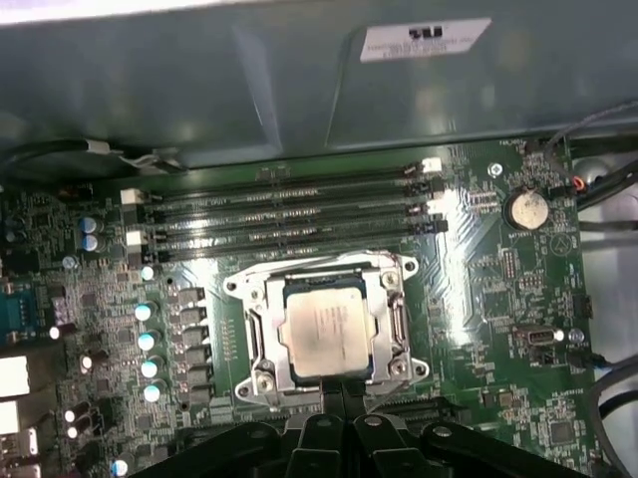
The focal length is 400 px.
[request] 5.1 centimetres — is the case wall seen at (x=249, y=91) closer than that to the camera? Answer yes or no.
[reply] no
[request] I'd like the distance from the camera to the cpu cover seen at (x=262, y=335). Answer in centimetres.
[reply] 20.3 centimetres
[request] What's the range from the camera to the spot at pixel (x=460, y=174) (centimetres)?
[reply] 21.2 centimetres
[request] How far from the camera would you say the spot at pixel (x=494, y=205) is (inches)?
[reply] 8.4 inches
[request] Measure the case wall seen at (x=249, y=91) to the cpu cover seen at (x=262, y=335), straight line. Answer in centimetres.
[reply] 12.4 centimetres
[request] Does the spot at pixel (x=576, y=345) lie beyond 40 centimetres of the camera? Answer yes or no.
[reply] no
